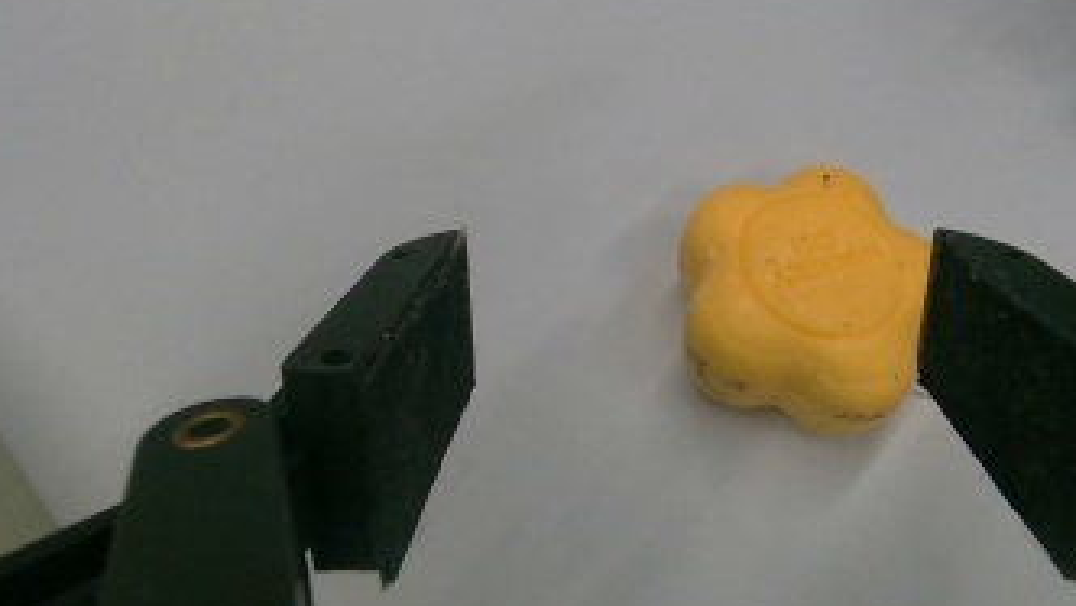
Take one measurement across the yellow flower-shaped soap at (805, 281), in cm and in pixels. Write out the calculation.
Physical span ≈ 6.2 cm
Edge pixels: (805, 170), (805, 426)
Span in pixels = 426 − 170 = 256 px
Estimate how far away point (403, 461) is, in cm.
7.7
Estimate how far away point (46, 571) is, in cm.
6.0
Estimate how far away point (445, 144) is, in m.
0.217
